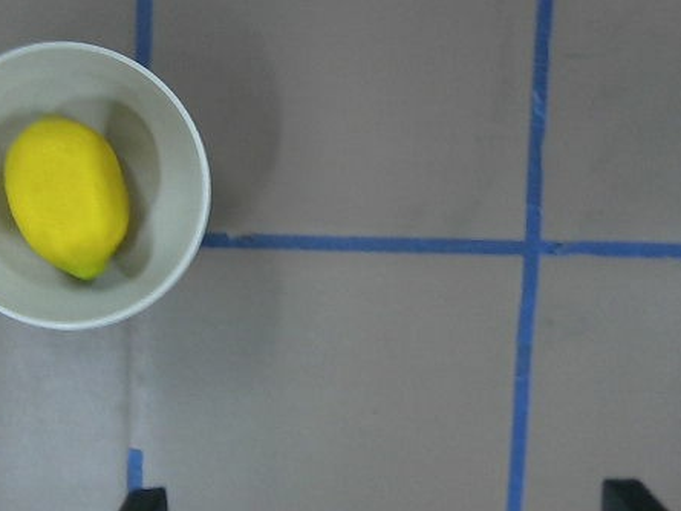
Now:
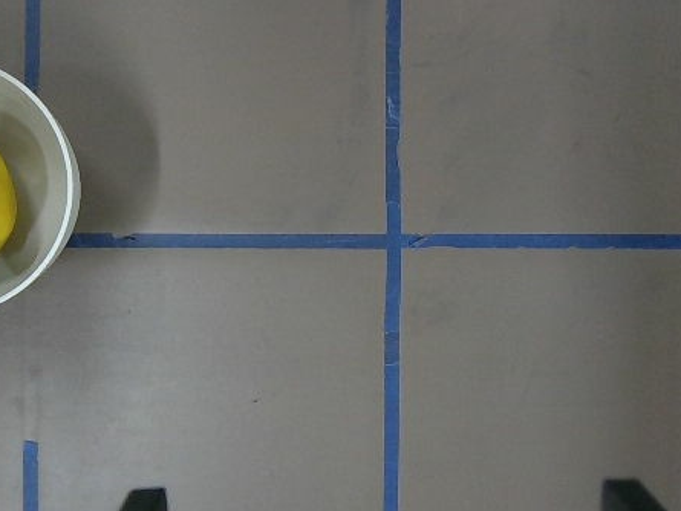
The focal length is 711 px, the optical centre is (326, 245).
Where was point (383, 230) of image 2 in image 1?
[521, 236]
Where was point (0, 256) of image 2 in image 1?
[112, 259]
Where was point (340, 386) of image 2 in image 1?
[466, 400]
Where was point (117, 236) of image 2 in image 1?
[232, 236]
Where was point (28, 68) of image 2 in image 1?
[139, 50]
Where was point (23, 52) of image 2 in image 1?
[134, 33]
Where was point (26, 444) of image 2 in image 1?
[131, 452]
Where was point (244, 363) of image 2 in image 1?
[365, 374]
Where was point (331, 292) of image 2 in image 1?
[461, 302]
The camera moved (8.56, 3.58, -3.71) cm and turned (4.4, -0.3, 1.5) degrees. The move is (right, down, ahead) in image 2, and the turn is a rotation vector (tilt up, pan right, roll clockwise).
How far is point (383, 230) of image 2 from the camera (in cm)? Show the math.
In image 1: (521, 236)
Lens distortion: small
Without the rotation = (521, 236) rotated by (-4.4, 0.3, -1.5) degrees = (526, 286)
Shift in x = 526 - 383 = 143 px
Pixels from centre = 526 - 326 = 200 px
Depth = (focal length × move right - pixels from centre × move ahead) / shift = (711 × 8.56 - 200 × (-3.71)) / 143 = (6086.16 - (-742)) / 143 = 6828.16 / 143 = 47.7 cm
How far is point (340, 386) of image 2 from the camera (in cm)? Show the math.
In image 1: (466, 400)
Lens distortion: small
Without the rotation = (466, 400) rotated by (-4.4, 0.3, -1.5) degrees = (478, 455)
Shift in x = 478 - 340 = 138 px
Pixels from centre = 478 - 326 = 152 px
Depth = (focal length × move right - pixels from centre × move ahead) / shift = (711 × 8.56 - 152 × (-3.71)) / 138 = (6086.16 - (-563.92)) / 138 = 6650.08 / 138 = 48.2 cm
